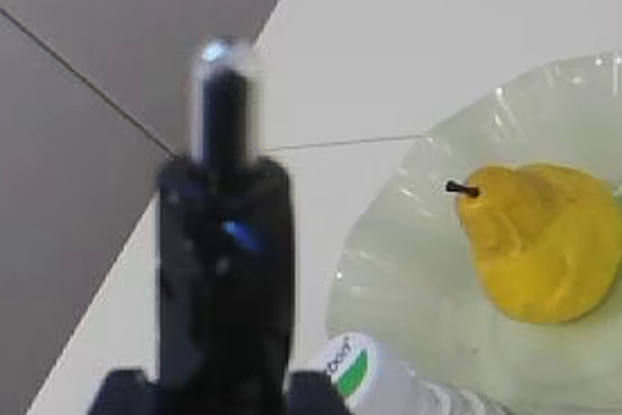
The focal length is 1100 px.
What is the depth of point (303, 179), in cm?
77.0
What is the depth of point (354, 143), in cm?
75.3
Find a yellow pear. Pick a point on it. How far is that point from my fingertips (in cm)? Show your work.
Where the fingertips would meet: at (210, 403), depth ≈ 12.1 cm
Yellow pear: at (548, 235), depth ≈ 48.9 cm
Ahead = object depth - fingertip depth = 48.9 - 12.1 = 36.8 cm
Right of the fingertips ≈ 14.6 cm
Down from the fingertips ≈ 0.3 cm
Total distance = √(ahead² + right² + down²) = √(36.8² + 14.6² + 0.3²) = 39.6 cm
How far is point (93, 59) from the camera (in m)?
1.428
